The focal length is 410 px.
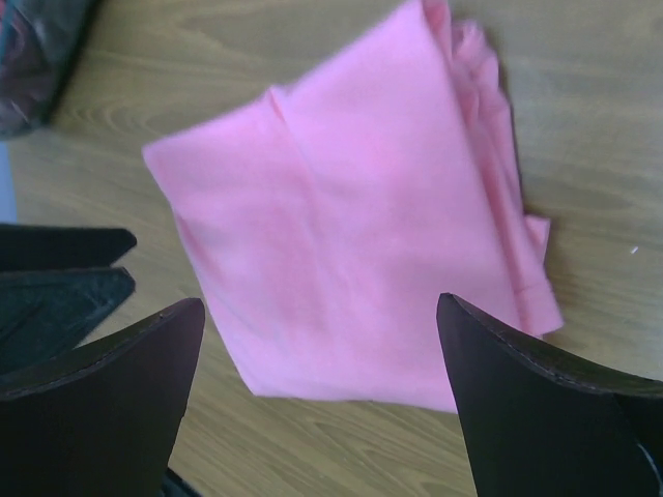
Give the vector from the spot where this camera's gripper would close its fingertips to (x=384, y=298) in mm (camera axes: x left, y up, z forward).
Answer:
(-34, -7, 80)

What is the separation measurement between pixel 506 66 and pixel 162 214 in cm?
31.9

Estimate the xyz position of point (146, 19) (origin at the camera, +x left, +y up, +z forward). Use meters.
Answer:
(0.158, 0.196, 0.341)

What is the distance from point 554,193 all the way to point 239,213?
0.624 feet

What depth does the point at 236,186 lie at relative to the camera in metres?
0.277

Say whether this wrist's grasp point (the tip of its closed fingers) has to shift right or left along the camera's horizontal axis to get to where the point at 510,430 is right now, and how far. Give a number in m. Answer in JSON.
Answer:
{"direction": "right", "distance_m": 0.044}

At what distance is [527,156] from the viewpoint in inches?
7.92

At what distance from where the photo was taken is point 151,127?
1.216 ft

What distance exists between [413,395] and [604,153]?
0.514ft

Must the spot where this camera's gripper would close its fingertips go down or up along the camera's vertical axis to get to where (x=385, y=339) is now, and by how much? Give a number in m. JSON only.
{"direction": "down", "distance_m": 0.032}

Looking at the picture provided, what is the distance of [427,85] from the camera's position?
198mm

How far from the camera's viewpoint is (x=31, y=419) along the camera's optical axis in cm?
6.5

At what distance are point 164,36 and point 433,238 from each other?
285 mm

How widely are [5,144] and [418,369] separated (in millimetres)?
650

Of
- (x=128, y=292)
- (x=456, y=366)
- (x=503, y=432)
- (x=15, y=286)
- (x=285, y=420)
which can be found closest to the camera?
(x=503, y=432)

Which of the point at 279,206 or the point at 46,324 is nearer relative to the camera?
the point at 46,324

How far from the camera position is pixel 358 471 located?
31.6 centimetres

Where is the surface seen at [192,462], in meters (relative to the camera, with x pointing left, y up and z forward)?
(0.163, -0.243, 0.468)

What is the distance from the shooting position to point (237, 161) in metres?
0.271

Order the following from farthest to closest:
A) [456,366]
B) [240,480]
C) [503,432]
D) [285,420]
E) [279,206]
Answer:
[240,480]
[285,420]
[279,206]
[456,366]
[503,432]

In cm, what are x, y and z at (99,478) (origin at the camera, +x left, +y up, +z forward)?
(4.8, -4.7, 8.4)

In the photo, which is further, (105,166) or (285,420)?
(105,166)

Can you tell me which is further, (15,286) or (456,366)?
(15,286)

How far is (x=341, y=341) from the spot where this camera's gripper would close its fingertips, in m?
0.113

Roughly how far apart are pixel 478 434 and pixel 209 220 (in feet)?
0.769

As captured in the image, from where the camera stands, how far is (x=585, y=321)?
0.202 m

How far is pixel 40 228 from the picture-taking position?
25.0 centimetres
